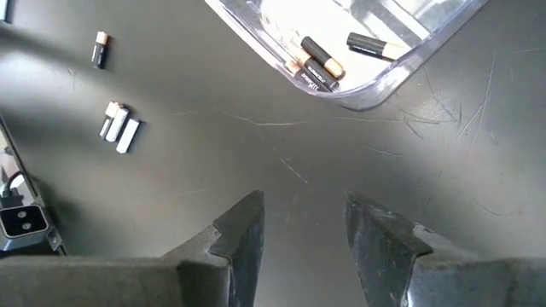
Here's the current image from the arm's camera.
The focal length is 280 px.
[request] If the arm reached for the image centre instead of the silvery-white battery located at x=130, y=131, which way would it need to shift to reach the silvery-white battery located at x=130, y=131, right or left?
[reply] Left.
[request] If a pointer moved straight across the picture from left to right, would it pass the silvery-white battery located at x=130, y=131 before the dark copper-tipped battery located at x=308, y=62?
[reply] Yes.
